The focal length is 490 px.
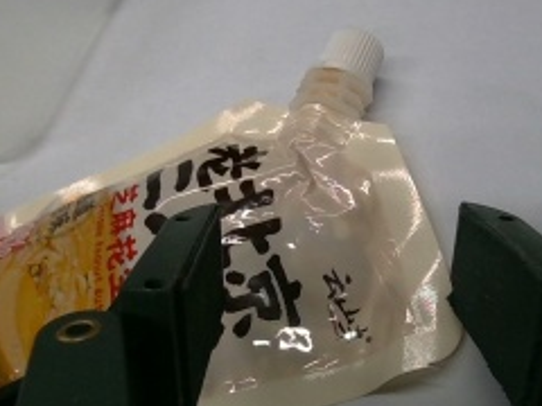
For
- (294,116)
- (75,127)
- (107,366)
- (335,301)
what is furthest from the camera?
(75,127)

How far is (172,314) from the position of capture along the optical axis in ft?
0.23

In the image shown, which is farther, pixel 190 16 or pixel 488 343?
pixel 190 16

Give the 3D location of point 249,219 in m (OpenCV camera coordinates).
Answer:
(-0.005, 0.004, 0.124)

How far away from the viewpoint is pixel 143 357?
7.4cm

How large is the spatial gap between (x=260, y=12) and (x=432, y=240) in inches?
5.02

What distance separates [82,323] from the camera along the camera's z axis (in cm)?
7.1

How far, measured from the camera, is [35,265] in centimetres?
13.7

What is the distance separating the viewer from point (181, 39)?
21.3cm

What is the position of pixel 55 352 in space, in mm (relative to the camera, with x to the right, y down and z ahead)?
(-28, 20, 65)

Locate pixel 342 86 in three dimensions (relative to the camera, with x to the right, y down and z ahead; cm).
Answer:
(1.9, -3.1, 13.3)

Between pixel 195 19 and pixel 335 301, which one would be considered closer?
pixel 335 301

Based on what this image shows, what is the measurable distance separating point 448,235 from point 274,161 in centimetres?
4.8

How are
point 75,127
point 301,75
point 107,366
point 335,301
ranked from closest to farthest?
point 107,366 < point 335,301 < point 301,75 < point 75,127

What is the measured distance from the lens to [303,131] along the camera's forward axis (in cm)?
13.1

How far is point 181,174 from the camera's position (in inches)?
5.36

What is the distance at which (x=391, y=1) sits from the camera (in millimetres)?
172

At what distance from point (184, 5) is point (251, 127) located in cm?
11.5

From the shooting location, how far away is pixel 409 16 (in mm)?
164

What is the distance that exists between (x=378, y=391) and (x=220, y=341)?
38mm

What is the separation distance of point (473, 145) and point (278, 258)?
0.06 meters

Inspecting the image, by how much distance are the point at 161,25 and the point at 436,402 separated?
0.639ft

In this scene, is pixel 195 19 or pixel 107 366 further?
pixel 195 19
